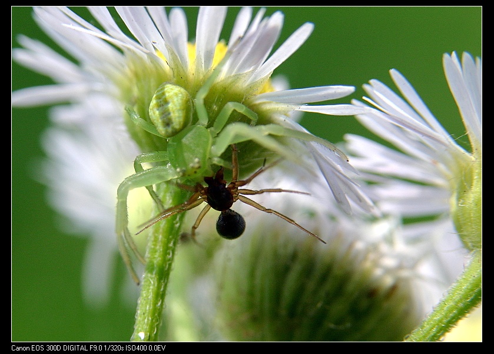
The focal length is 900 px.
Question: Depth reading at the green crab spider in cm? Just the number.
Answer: 4.5

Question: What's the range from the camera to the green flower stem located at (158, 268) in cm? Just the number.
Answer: 4.5

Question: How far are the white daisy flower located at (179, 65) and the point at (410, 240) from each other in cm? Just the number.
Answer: 2.4

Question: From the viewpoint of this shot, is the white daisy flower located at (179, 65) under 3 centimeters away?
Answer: No

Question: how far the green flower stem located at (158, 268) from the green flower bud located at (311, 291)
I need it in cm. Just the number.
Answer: 1.4

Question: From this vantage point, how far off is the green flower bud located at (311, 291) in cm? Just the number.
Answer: 5.6

